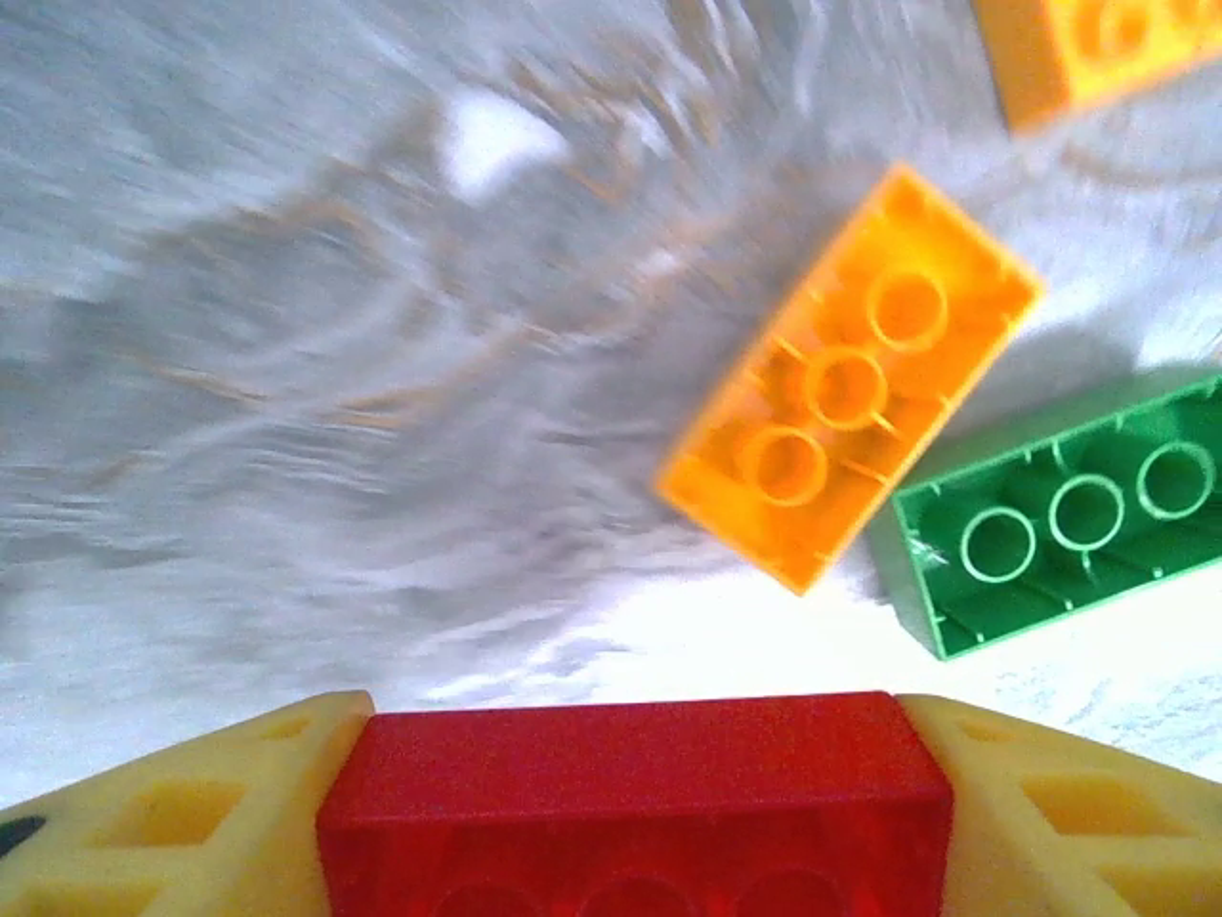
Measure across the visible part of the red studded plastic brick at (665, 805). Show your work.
Actual span ≈ 5.9 cm
Edge pixels: (325, 805), (949, 805)
Apparent span = 949 − 325 = 624 px
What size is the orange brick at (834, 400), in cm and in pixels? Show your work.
Actual span ≈ 6.3 cm
Edge pixels: (725, 541), (972, 224)
Apparent span = √((972 − 725)² + (541 − 224)²) = 402 px
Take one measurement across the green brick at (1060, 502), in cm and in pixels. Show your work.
Actual span ≈ 3.6 cm
Edge pixels: (1030, 415), (1096, 604)
Apparent span = √((1096 − 1030)² + (604 − 415)²) = 200 px
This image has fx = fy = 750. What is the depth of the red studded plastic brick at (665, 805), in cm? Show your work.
Depth = focal length × actual span ÷ apparent span = 750 × 5.9 ÷ 624 = 7.1 cm
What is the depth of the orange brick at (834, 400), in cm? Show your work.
Depth = focal length × actual span ÷ apparent span = 750 × 6.3 ÷ 402 = 11.8 cm
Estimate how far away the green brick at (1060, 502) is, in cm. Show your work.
Depth = focal length × actual span ÷ apparent span = 750 × 3.6 ÷ 200 = 13.5 cm
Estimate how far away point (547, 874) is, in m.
0.068
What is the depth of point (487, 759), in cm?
7.5
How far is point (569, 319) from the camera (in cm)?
13.9
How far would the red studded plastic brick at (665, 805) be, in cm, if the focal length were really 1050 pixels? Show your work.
Depth = focal length × actual span ÷ apparent span = 1050 × 5.9 ÷ 624 = 9.9 cm
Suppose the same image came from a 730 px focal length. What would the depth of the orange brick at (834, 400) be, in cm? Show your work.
Depth = focal length × actual span ÷ apparent span = 730 × 6.3 ÷ 402 = 11.4 cm
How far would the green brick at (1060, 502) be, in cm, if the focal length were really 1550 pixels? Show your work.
Depth = focal length × actual span ÷ apparent span = 1550 × 3.6 ÷ 200 = 27.9 cm
